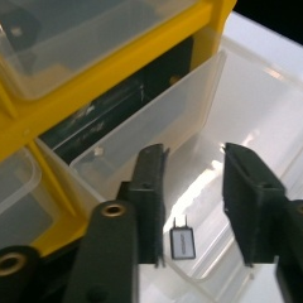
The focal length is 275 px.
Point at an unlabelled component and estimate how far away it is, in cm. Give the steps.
Pixel: (183, 243)
Opposite edges: (169, 238), (193, 236)
Apparent size = √((193 - 169)² + (238 - 236)²) = 24 px
Real size ≈ 1.5 cm
Distance from the camera = focal length × real size / apparent size = 275 × 1.5 / 24 = 17.2 cm
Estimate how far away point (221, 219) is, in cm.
20.8
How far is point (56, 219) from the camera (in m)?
0.173
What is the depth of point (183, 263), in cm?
18.7
